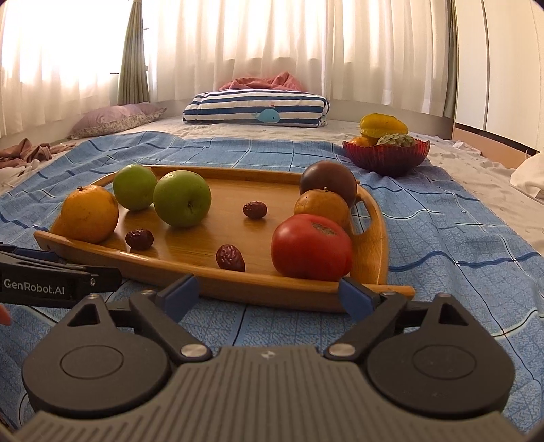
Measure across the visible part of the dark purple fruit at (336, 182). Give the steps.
Real size ≈ 6.3 cm
Edge pixels: (301, 174), (357, 188)
Apparent size = √((357 − 301)² + (188 − 174)²) = 58 px
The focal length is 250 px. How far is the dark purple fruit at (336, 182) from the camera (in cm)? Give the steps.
Depth = focal length × real size ÷ apparent size = 250 × 6.3 ÷ 58 = 27.2 cm
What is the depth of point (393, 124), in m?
0.517
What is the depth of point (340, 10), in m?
1.187
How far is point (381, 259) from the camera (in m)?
0.180
